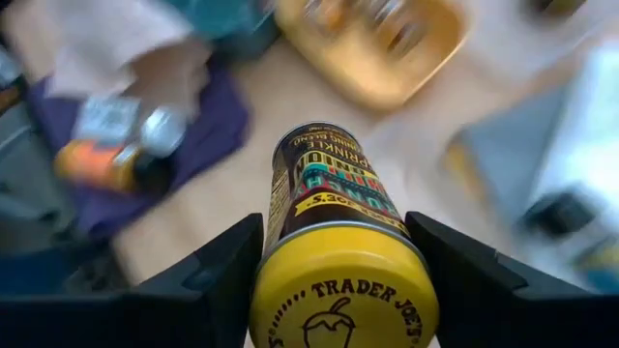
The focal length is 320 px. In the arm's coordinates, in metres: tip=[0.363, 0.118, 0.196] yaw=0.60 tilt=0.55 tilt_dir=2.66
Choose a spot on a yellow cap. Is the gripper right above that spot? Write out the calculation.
Yellow cap: at (340, 289)
Where the gripper would land: (338, 228)
Gap right in the picture ~ 0.008 m
Gap up in the picture ~ -0.011 m
Picture right, in the arm's axes = (cos(yaw), sin(yaw)) = (cos(0.60), sin(0.60)) = (0.825, 0.565)
Picture up, in the arm's axes = (-sin(yaw), cos(yaw)) = (-0.565, 0.825)
Move = gap right * picture right + gap up * picture up = 0.008 * (0.825, 0.565) + (-0.011) * (-0.565, 0.825) = (0.013, -0.005) m
Goal = tip + move = (0.363, 0.118) + (0.013, -0.005) = (0.376, 0.113) m
Distance to move = sqrt(0.013**2 + (-0.005)**2) = 0.014 m
Lined up (within 0.02 m)? 0.014 < 0.02, so yes
